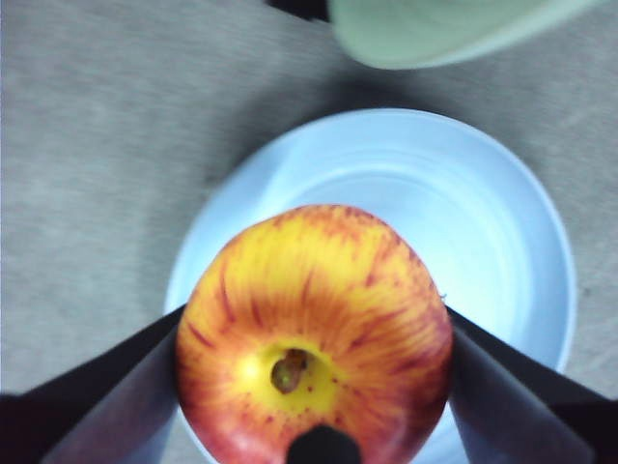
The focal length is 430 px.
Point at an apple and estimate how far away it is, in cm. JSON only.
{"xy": [314, 324], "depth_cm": 9.1}
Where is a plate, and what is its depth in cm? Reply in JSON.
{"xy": [484, 226], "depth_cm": 23.4}
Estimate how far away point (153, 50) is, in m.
0.195
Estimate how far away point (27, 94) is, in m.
0.188
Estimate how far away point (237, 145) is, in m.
0.208
